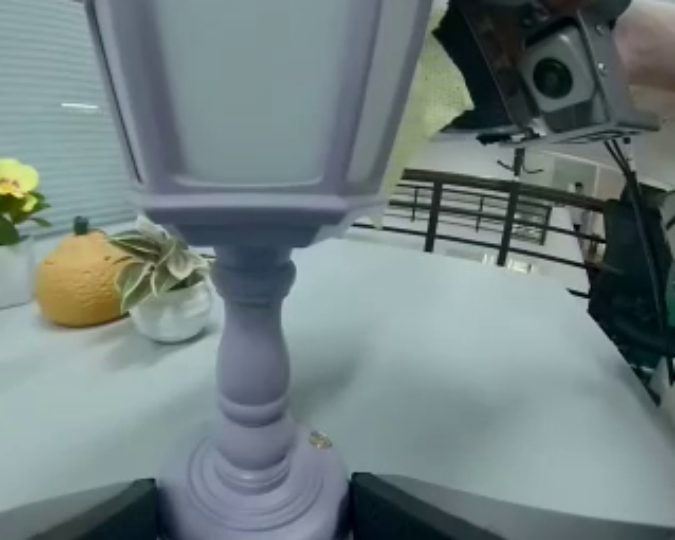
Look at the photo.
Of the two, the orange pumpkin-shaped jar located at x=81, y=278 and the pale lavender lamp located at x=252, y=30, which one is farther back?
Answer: The orange pumpkin-shaped jar is further away.
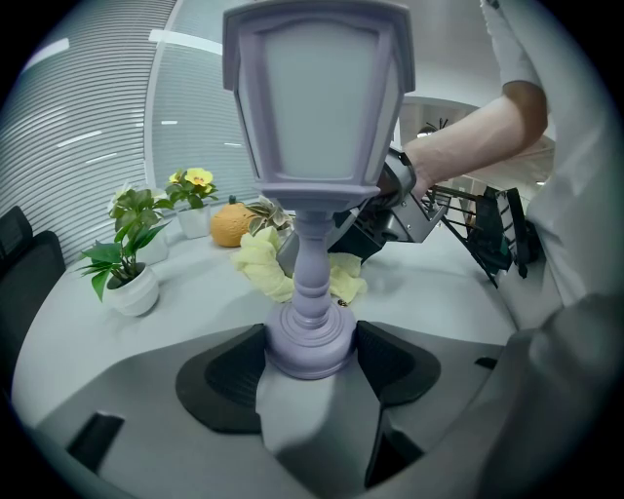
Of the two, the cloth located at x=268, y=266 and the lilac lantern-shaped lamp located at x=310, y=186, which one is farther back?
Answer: The cloth is further away.
